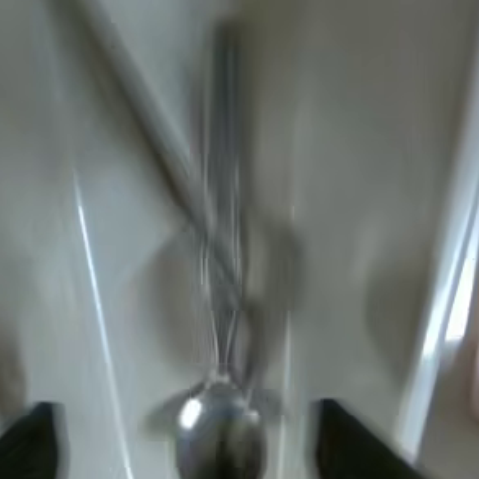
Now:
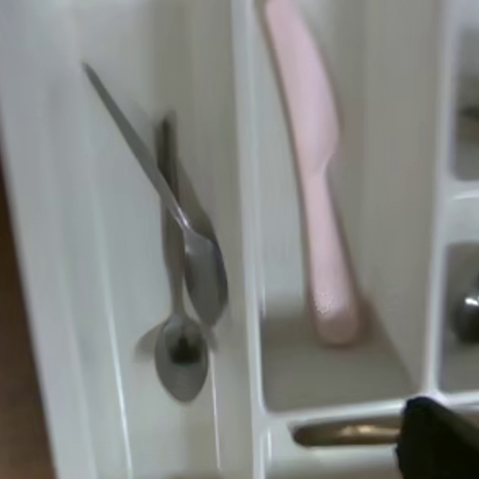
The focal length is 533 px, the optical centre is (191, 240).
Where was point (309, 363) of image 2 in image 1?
[455, 463]
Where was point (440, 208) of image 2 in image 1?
out of view
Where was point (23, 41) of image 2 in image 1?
out of view
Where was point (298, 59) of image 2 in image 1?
out of view
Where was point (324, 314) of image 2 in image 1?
out of view
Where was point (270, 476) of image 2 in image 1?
out of view
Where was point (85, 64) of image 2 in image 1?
out of view
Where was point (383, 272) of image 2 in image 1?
out of view
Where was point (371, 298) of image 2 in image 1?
out of view
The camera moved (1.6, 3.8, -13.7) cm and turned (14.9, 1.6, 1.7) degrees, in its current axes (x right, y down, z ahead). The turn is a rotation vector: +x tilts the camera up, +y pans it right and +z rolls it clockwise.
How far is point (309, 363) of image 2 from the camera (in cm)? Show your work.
Match in image 1: (455, 463)
Lens distortion: small
Without the rotation = (455, 463) rotated by (-14.9, -1.6, -1.7) degrees = (487, 636)
Parallax in y = 636 - 363 = 273 px
Pixels from centre = 636 - 240 = 396 px
Depth = (focal length × move down - pixels from centre × move ahead) / parallax = (533 × 3.8 - 396 × (-13.7)) / 273 = (2025.4 - (-5425.2)) / 273 = 7450.6 / 273 = 27.3 cm
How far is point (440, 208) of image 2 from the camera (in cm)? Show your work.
Match in image 1: out of view, so can't triangulate
Estimated depth ≈ 22.3 cm
